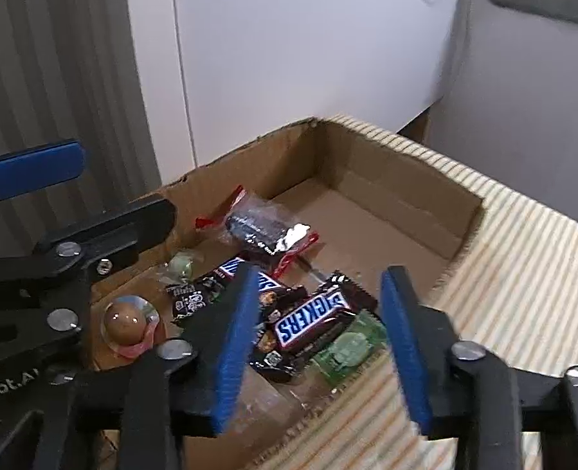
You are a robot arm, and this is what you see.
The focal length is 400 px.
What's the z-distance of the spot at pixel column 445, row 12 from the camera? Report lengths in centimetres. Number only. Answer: 57.1
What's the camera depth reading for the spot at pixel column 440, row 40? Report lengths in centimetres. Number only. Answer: 60.9
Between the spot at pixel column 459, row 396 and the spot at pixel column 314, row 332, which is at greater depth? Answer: spot at pixel column 314, row 332
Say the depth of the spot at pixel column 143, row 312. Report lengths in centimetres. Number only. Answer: 24.2
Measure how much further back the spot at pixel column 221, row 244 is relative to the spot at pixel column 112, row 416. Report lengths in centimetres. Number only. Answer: 22.5
